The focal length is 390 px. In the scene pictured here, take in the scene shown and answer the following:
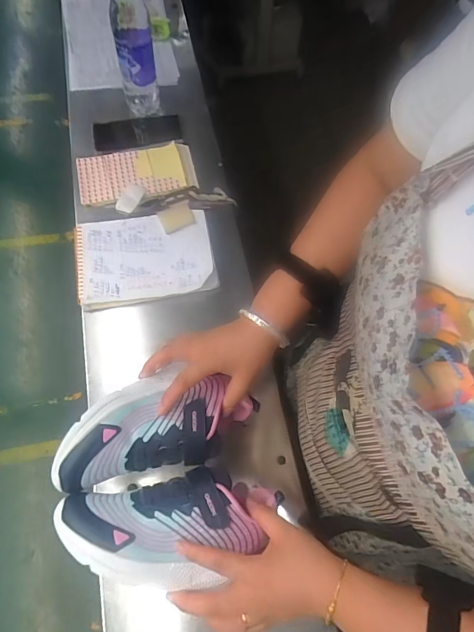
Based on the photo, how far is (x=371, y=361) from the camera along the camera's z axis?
0.226 m

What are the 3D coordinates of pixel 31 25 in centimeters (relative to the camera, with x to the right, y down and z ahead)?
(-45.6, -64.3, 86.8)

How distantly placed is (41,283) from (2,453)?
259mm

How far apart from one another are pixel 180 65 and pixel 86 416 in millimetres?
760

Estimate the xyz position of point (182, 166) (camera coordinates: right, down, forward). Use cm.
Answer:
(-9.7, -26.7, 69.9)

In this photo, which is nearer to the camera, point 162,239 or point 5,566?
point 5,566

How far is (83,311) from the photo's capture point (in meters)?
0.584

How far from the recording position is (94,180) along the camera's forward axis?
0.673 metres

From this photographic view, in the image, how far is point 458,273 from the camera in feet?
0.674

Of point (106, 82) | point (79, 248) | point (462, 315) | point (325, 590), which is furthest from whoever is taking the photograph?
point (106, 82)

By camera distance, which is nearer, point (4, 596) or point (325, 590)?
point (325, 590)

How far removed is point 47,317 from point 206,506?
1.332ft

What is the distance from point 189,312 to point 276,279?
24.2 cm

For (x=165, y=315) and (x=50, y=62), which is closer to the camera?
(x=165, y=315)

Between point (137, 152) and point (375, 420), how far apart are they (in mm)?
640

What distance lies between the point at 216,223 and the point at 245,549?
1.584 feet

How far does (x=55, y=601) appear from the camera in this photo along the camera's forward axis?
478mm

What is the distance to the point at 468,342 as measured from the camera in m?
0.199

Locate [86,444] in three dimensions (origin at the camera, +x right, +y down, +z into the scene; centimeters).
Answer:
(-14.4, 12.3, 37.4)

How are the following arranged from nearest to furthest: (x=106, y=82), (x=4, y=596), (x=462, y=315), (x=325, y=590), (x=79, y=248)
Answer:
(x=462, y=315) < (x=325, y=590) < (x=4, y=596) < (x=79, y=248) < (x=106, y=82)

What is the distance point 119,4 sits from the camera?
604mm

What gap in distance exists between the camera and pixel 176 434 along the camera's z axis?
0.396 metres

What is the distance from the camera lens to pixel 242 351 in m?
0.404
